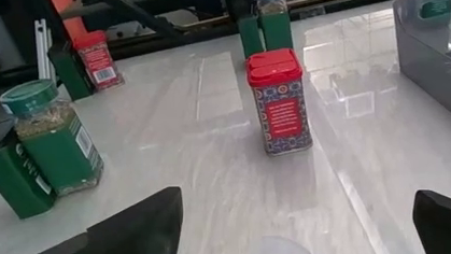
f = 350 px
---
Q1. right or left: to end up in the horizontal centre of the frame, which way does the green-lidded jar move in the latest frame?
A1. Right

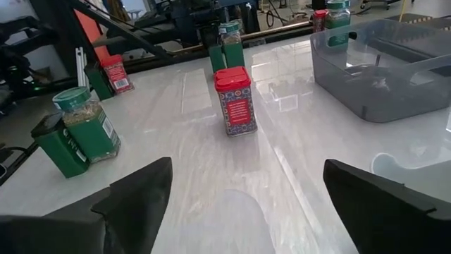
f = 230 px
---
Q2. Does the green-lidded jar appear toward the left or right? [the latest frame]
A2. Left

